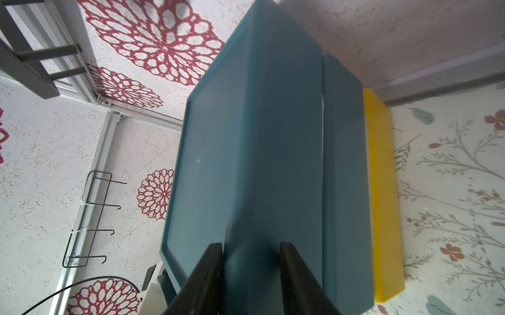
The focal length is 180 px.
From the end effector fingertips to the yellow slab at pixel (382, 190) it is 16.3 centimetres.
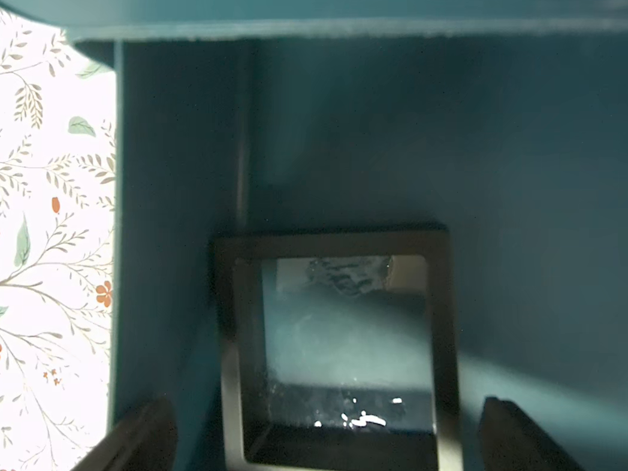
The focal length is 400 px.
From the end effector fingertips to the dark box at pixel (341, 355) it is 3.5 centimetres.
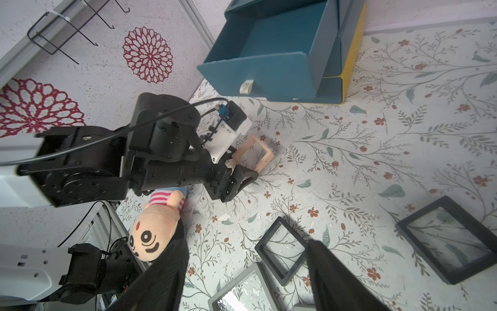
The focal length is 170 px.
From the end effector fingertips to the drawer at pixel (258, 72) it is 20.4 centimetres.
